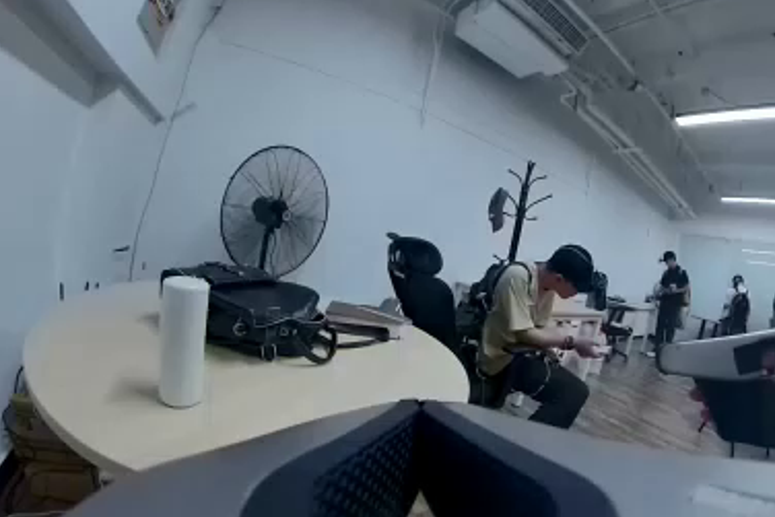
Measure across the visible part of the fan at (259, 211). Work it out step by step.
Actual span: about 60.1 cm
Endpoints: (221, 211), (326, 211)
Span in the image = 326 - 221 = 105 px
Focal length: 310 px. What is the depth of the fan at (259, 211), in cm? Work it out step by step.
Depth = focal length * actual span / span in the image = 310 * 60.1 / 105 = 177.4 cm
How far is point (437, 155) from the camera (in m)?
2.533
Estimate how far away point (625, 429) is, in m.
1.824
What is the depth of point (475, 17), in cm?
204.3
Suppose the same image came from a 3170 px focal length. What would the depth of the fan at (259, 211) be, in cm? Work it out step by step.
Depth = focal length * actual span / span in the image = 3170 * 60.1 / 105 = 1814.4 cm
